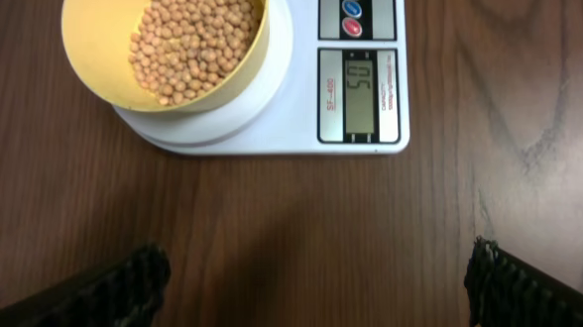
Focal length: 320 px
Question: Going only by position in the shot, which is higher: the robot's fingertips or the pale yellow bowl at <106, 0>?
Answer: The pale yellow bowl at <106, 0>

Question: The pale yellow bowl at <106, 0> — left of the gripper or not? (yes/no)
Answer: Yes

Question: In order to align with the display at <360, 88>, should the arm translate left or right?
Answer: right

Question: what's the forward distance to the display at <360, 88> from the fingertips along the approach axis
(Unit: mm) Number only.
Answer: 143

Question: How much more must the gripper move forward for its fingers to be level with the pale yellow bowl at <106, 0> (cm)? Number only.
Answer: 14.4

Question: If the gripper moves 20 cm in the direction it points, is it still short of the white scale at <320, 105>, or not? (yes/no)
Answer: No

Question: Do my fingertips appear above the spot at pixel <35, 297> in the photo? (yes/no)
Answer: Yes

